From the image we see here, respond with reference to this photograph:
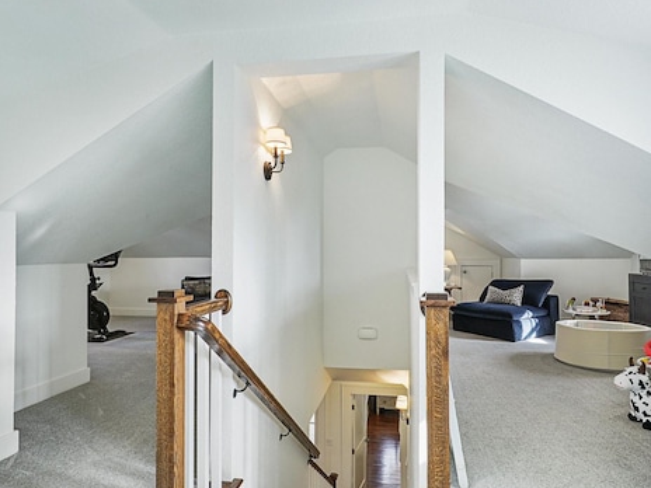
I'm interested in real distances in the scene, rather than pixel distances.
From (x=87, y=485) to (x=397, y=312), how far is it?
3712 millimetres

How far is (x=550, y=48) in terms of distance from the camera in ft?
7.35

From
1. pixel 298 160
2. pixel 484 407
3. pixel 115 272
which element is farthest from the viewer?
pixel 115 272

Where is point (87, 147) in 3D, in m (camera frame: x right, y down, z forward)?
(-1.33, -0.54, 2.64)

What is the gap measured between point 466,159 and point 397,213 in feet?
5.77

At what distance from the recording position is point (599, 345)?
4.47 metres

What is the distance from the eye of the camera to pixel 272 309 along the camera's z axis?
3.39 metres

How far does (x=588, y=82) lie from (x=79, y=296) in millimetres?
4383

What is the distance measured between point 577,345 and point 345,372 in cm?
271

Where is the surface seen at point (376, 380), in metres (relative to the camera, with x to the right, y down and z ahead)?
(0.67, 1.78, 6.00)

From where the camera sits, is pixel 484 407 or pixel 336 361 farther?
pixel 336 361

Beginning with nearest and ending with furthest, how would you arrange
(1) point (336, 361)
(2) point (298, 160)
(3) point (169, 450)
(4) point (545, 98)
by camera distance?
(3) point (169, 450)
(4) point (545, 98)
(2) point (298, 160)
(1) point (336, 361)

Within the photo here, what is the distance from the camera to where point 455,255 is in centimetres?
851

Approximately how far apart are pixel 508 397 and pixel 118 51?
3.67 m

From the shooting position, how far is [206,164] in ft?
12.0

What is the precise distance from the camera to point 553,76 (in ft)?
7.32

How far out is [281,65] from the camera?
2.61m

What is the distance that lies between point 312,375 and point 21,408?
8.41ft

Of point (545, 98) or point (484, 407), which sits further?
point (484, 407)

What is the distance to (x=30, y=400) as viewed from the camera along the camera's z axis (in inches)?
148

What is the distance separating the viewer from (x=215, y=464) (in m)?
2.24

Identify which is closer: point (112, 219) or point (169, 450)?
point (169, 450)

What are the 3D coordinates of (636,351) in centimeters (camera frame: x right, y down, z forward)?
(302, 104, 441)
